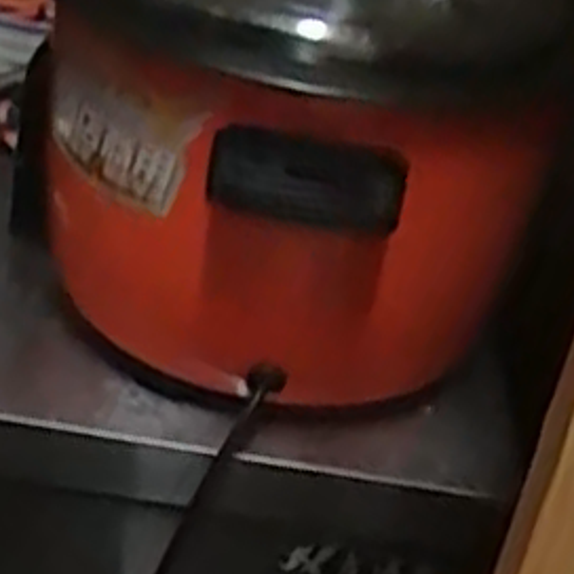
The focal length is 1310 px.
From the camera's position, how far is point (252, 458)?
767 millimetres

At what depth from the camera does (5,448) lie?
758mm

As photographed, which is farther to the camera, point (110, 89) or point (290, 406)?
point (290, 406)

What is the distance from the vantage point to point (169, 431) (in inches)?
31.14

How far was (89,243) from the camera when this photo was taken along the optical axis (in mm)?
801

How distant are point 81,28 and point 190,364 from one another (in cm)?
20.6

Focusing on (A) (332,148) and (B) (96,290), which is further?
(B) (96,290)

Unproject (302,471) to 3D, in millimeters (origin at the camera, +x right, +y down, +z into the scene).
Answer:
(9, 109, 769)

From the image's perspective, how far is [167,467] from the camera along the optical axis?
2.547 ft

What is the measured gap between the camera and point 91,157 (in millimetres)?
730

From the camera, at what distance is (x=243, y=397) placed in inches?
30.77

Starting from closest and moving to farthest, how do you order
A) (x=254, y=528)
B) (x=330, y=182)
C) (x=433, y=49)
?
(x=330, y=182) < (x=433, y=49) < (x=254, y=528)

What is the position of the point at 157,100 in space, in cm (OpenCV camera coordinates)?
(-6.7, -9.7, 68.1)

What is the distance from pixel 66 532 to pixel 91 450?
0.235ft

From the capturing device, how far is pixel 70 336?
2.712ft

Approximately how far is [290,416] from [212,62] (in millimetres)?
230

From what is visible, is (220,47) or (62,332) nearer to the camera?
(220,47)

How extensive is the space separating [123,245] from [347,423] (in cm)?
17.2

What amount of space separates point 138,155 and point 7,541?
274 millimetres

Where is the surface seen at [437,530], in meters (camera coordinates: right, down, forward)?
(0.091, 0.147, 0.789)

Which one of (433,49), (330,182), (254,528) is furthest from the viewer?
(254,528)

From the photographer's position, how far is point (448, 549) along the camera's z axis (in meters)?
0.796

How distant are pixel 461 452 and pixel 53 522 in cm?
25.4
